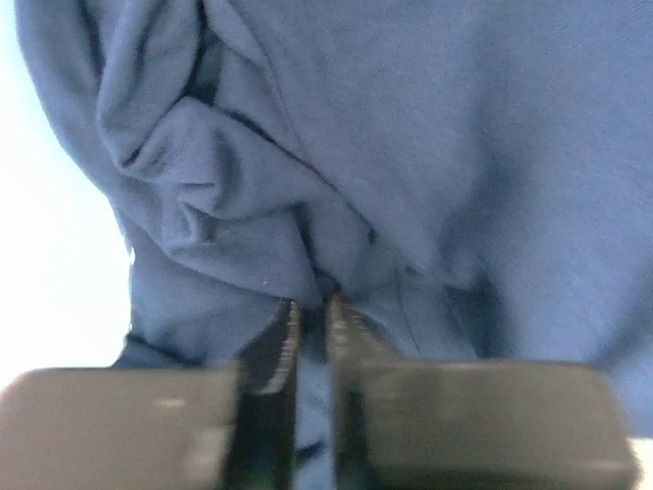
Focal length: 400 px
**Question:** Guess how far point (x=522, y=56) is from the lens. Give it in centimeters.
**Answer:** 8cm

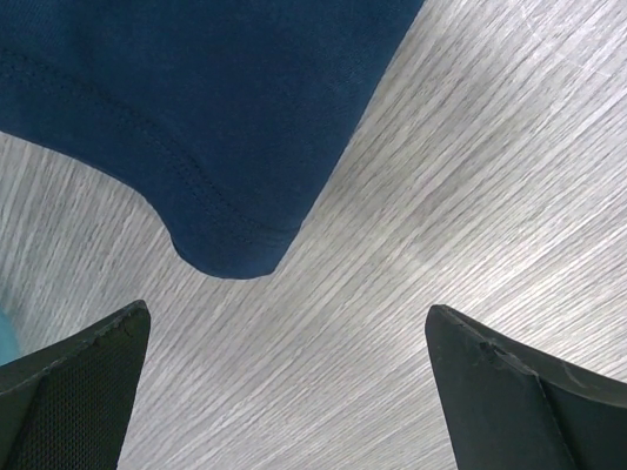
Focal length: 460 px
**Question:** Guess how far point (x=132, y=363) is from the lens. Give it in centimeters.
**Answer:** 13cm

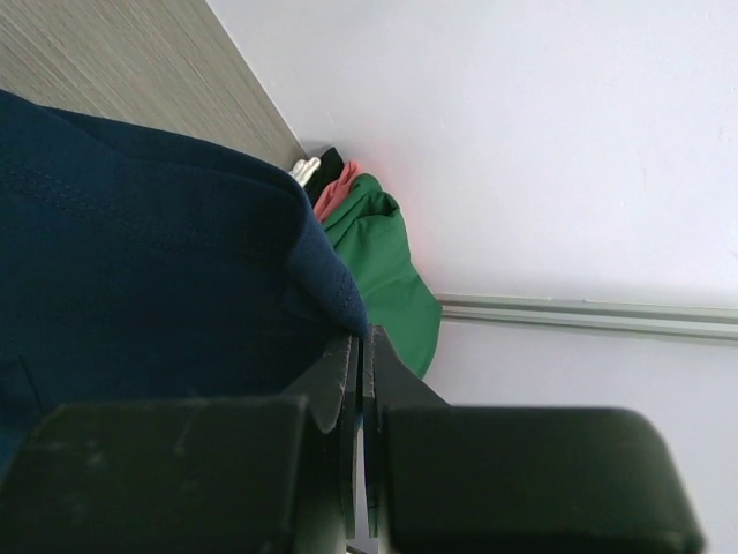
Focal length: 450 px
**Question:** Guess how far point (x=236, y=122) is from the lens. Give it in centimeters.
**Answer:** 44cm

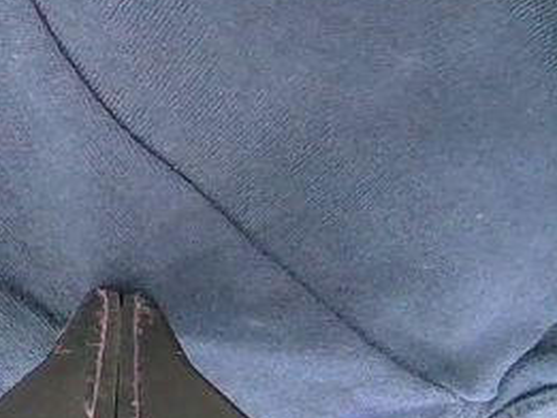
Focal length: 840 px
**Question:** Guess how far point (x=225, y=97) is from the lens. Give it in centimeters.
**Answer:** 13cm

